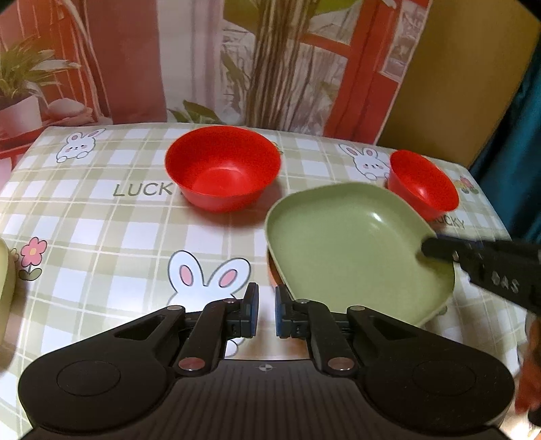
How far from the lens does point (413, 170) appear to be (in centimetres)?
31.5

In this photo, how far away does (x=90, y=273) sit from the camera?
0.191 metres

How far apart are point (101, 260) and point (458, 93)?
57.5 cm

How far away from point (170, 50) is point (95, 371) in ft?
1.186

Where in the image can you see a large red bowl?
(222, 168)

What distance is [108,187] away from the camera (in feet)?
0.834

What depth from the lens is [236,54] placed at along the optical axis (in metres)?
0.290

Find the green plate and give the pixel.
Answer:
(352,247)

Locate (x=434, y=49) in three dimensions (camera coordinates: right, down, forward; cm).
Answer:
(25.2, -26.0, 25.9)

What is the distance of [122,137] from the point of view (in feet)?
1.024

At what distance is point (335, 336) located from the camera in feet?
0.231

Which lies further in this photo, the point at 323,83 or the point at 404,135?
the point at 404,135

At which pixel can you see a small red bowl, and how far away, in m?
(422, 183), 0.315 m

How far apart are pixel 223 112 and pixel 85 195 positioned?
243mm

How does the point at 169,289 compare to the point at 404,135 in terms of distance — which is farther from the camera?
the point at 404,135

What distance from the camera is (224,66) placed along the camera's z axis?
0.305 meters

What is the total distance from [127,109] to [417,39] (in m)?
0.465

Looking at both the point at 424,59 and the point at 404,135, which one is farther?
the point at 404,135

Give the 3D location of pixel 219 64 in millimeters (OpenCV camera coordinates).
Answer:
(-70, -216, 301)

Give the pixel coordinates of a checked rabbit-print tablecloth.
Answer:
(101, 237)

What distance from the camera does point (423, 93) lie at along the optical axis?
13.00 inches

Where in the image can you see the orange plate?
(273, 278)

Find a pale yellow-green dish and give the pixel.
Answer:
[5, 281]
